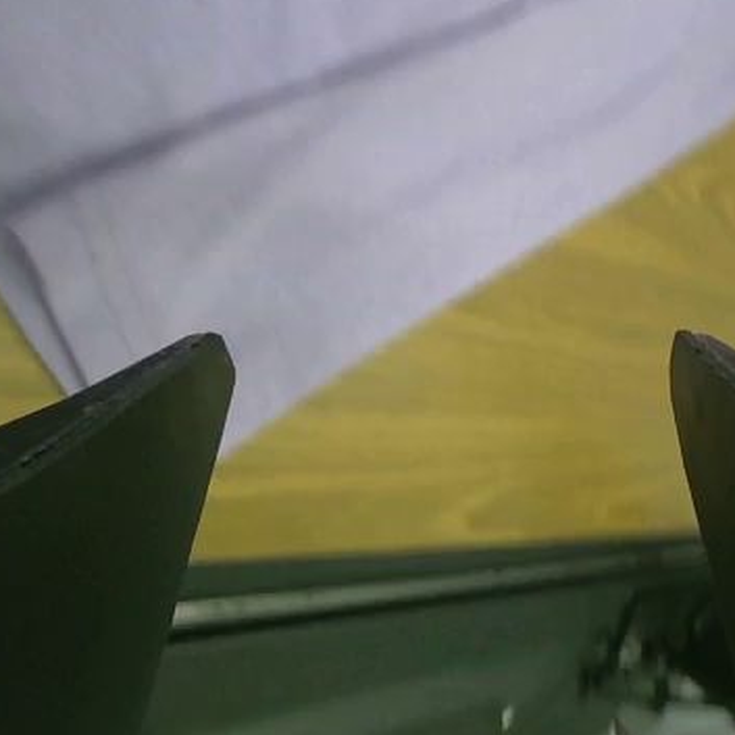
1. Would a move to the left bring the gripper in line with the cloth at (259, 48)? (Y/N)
Y
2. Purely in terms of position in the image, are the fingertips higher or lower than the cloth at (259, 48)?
lower
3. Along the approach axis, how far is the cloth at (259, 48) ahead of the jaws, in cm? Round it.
10
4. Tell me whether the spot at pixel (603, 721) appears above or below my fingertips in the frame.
below
